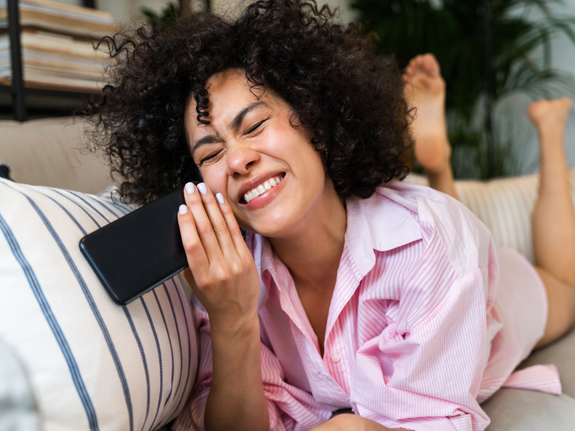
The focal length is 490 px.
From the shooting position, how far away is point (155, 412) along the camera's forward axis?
25.7 inches

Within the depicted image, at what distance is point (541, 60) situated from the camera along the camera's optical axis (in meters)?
2.80

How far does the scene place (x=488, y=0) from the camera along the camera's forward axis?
2.35m

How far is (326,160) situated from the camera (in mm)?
941

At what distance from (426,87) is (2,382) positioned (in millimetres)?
1376

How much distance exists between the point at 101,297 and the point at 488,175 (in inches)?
93.5

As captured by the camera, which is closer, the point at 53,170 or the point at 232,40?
the point at 232,40

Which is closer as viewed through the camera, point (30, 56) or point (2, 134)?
point (2, 134)

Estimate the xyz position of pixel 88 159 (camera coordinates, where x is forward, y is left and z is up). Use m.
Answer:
(1.17, 0.47, 0.13)

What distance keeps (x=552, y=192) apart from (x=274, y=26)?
3.31 feet

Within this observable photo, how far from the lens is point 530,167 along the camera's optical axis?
114 inches

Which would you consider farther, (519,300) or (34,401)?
(519,300)

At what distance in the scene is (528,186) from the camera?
5.09 feet

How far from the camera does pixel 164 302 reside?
0.73 meters

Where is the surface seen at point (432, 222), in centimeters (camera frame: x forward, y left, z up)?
(79, -23, -1)

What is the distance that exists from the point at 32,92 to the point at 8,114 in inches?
9.2

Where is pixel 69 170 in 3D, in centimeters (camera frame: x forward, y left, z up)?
(110, 48, 10)

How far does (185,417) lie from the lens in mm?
850

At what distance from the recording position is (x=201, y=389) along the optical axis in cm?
89

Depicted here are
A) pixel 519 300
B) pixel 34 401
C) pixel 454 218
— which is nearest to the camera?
pixel 34 401

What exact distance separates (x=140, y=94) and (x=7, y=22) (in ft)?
2.22

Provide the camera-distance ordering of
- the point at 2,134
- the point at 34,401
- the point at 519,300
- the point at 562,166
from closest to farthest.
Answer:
the point at 34,401
the point at 2,134
the point at 519,300
the point at 562,166

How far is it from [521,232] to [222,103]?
111 centimetres
